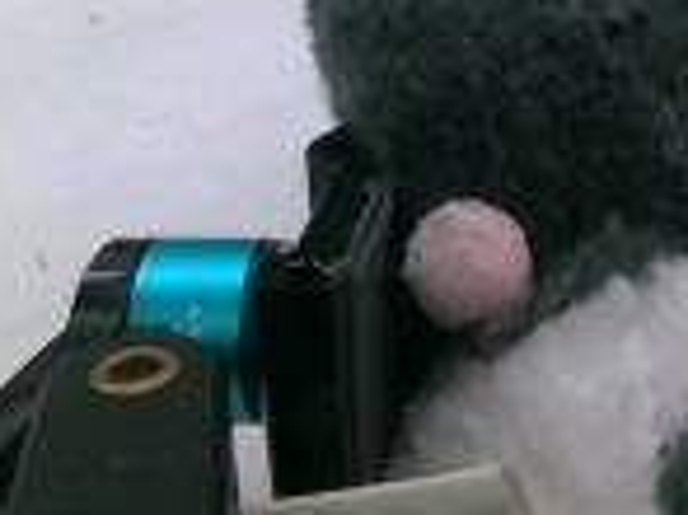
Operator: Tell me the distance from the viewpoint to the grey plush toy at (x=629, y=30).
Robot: about 7.5 cm
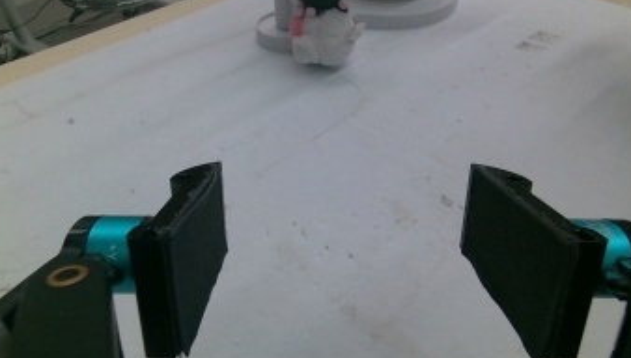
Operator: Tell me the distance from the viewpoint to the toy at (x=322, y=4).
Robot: about 31.9 cm
